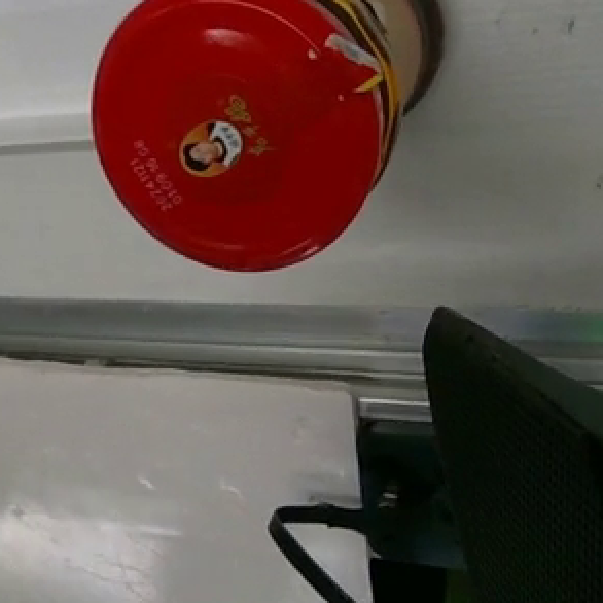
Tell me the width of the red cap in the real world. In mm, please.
64 mm
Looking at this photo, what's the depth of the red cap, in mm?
170 mm
